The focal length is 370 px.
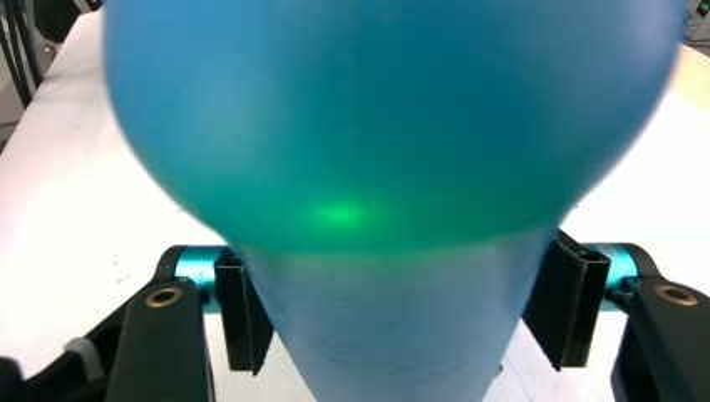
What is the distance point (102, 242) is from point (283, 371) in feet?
0.487

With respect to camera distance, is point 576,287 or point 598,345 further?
point 598,345

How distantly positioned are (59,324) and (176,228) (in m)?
0.075

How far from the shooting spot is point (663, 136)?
231 millimetres

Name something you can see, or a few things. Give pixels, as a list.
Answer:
- bottle [385, 126]

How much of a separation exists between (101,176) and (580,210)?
1.048 ft

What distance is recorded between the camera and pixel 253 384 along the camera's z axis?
16.2 centimetres

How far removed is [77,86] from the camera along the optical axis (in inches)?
14.10

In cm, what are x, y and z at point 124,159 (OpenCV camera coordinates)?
(-17.4, -3.1, 27.5)

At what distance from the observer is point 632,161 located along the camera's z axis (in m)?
0.220

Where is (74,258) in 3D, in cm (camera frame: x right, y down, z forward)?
(-17.0, 3.5, 21.9)

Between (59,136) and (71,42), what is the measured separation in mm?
202

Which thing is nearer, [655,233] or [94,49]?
[655,233]

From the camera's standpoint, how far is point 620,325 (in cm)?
16.1

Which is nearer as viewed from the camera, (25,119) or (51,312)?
(51,312)

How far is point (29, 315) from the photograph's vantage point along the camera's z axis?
19.7 cm

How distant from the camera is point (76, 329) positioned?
7.45 inches

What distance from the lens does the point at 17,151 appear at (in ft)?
0.977
